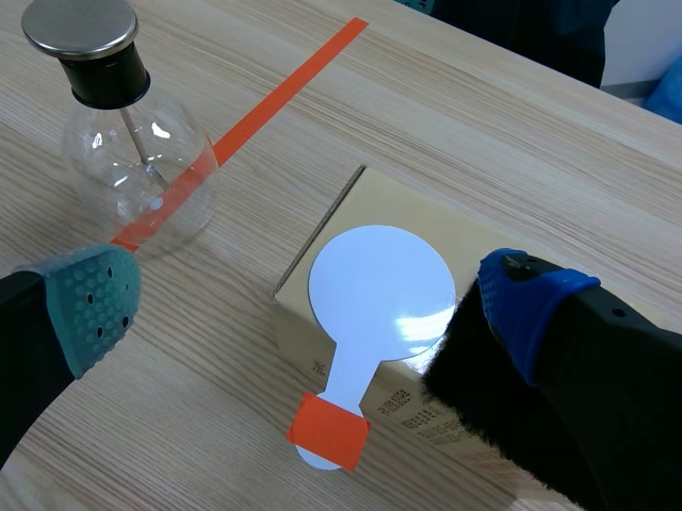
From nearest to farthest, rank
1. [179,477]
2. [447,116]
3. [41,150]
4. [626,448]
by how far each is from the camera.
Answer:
[626,448] < [179,477] < [41,150] < [447,116]

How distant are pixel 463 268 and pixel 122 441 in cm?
22.9

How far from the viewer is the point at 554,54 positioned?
1.774 feet

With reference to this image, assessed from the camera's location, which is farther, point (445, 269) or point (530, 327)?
point (445, 269)

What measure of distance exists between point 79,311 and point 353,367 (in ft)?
0.402

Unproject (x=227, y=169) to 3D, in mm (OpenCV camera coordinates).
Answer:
(-103, -71, 356)

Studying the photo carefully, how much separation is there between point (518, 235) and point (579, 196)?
8.3 cm

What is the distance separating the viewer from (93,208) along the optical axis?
26.9 cm

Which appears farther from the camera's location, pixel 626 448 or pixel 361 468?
pixel 361 468

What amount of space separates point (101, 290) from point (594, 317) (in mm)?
104

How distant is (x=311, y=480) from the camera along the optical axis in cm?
25.5

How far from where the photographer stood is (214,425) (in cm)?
26.4

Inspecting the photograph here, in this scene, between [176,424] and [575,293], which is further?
[176,424]

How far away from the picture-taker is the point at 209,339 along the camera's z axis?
289mm

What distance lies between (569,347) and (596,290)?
0.52 inches

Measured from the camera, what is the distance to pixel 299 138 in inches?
15.01

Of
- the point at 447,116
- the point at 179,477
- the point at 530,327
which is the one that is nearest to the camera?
the point at 530,327

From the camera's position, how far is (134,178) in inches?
9.81

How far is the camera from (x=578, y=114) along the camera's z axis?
1.428 ft

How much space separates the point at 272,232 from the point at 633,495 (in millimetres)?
292

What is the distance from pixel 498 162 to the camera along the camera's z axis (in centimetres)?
39.2

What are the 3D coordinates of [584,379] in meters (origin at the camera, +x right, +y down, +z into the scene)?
(0.045, 0.024, 0.078)

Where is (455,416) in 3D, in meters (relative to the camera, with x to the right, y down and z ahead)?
(0.047, 0.071, 0.179)
